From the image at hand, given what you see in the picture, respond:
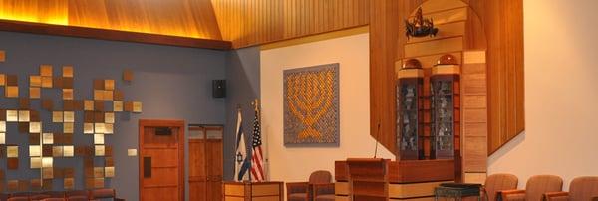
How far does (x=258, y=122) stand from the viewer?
14109 mm

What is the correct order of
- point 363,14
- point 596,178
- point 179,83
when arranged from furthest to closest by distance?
point 179,83
point 363,14
point 596,178

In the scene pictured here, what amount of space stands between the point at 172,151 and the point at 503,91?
6662 mm

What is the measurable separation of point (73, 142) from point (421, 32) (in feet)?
20.1

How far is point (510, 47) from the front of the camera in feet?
33.4

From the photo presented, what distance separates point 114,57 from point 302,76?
10.9 ft

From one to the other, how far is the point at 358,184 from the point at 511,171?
204cm

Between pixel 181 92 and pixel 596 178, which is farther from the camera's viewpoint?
pixel 181 92

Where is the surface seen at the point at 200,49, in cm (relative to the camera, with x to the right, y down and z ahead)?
(-187, -98, 1498)

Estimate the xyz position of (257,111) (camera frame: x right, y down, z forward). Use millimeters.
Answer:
(-747, 207, 14203)

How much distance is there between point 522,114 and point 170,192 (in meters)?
7.01

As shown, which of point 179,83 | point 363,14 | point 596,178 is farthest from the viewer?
point 179,83

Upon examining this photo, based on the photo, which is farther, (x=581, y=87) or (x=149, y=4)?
(x=149, y=4)

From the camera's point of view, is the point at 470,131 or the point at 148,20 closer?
the point at 470,131

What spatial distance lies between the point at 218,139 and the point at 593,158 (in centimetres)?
784

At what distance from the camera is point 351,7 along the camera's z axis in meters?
12.5

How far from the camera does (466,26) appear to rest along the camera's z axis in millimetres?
10641

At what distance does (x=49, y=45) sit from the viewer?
1304 centimetres

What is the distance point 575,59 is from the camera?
950 cm

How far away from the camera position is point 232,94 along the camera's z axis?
49.6ft

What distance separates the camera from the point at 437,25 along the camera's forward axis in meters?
11.1

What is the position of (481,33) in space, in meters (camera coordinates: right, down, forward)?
(2.45, -0.90, 10.53)

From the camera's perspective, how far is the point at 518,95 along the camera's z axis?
397 inches
